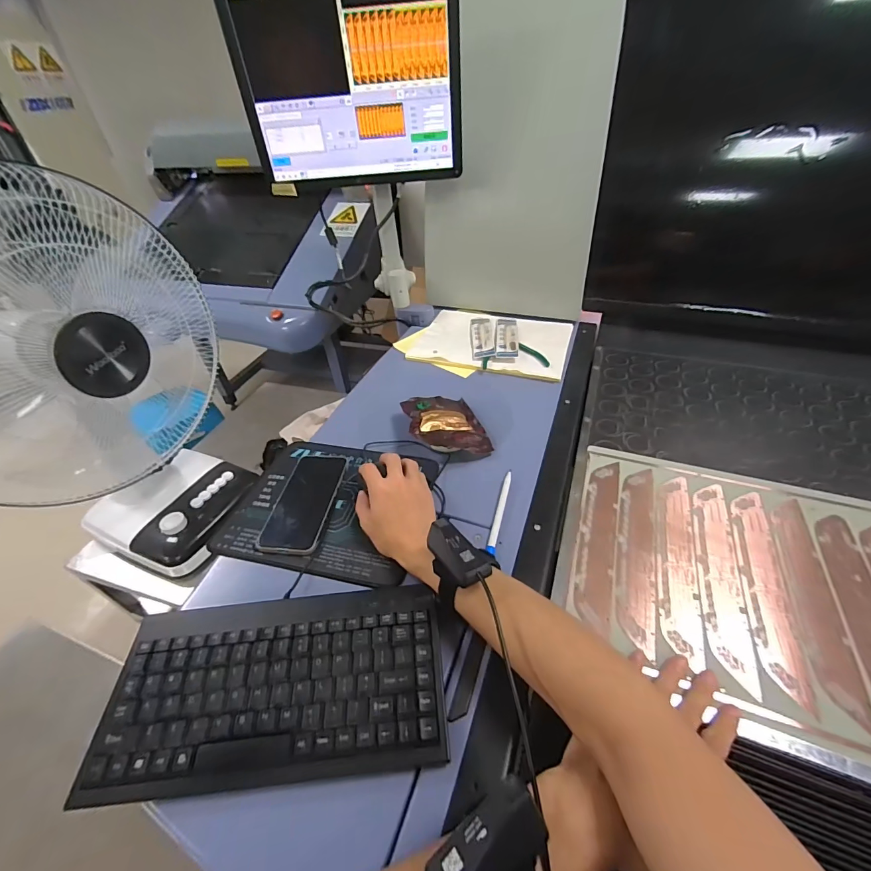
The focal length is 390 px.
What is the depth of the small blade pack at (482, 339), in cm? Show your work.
Edge pixels: (481, 317), (483, 360)
Actual size: about 9.1 cm
Size in the image = sqrt((483 - 481)^2 + (360 - 317)^2) = 43 px
Distance from the camera = focal length * actual size / size in the image = 390 * 9.1 / 43 = 82.5 cm
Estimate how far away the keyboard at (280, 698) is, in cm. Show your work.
Edge pixels: (81, 761), (447, 717)
Actual size: about 33.6 cm
Size in the image = sqrt((447 - 81)^2 + (761 - 717)^2) = 369 px
Distance from the camera = focal length * actual size / size in the image = 390 * 33.6 / 369 = 35.5 cm
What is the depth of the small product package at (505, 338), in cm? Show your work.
Edge pixels: (507, 318), (507, 358)
Actual size: about 8.4 cm
Size in the image = 358 - 318 = 40 px
Distance from the camera = focal length * actual size / size in the image = 390 * 8.4 / 40 = 81.9 cm
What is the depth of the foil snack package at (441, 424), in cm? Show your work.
Edge pixels: (400, 403), (491, 453)
Actual size: about 16.7 cm
Size in the image = sqrt((491 - 400)^2 + (453 - 403)^2) = 104 px
Distance from the camera = focal length * actual size / size in the image = 390 * 16.7 / 104 = 62.6 cm
